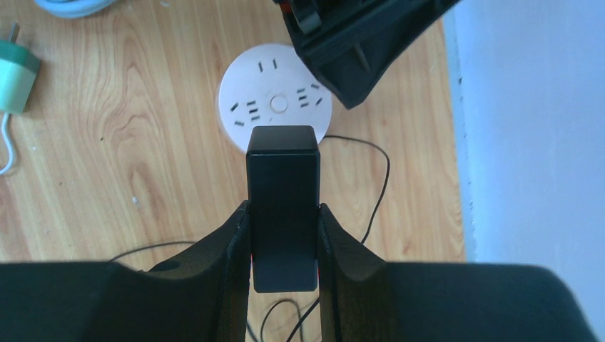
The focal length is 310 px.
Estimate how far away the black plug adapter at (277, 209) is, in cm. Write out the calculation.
True size ~ 2.8 cm
Edges: (249, 209), (318, 209)
Size in pixels = 318 - 249 = 69 px
Distance = focal length * true size / size in pixels = 310 * 2.8 / 69 = 12.6 cm
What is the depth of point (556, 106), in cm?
29.8
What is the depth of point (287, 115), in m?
0.265
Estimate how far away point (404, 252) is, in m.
0.359
